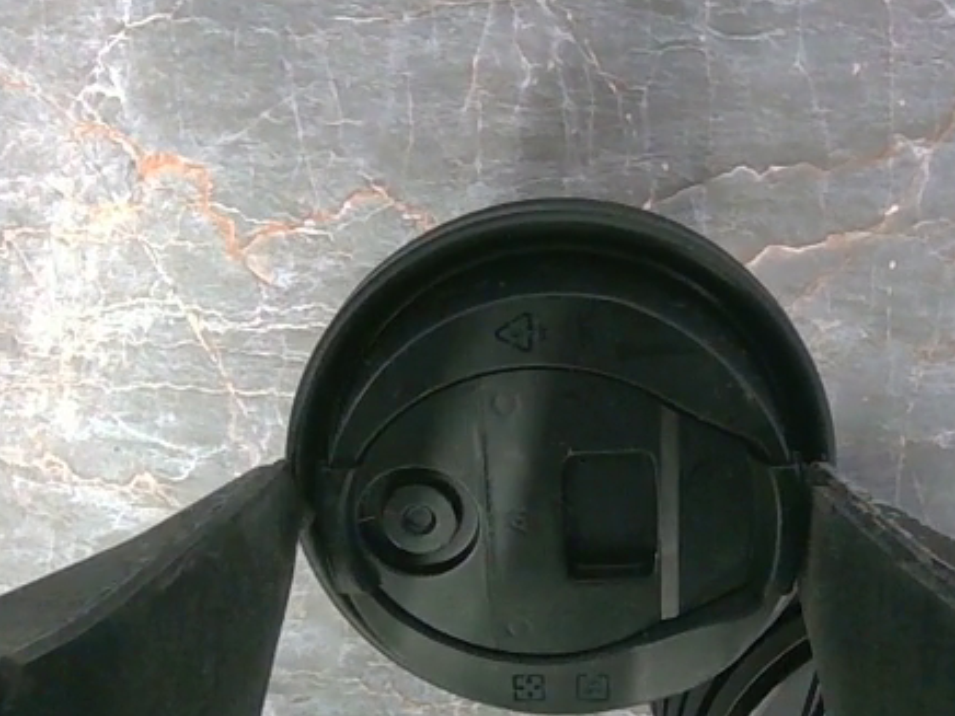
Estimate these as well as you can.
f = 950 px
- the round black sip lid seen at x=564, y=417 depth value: 0.14 m.
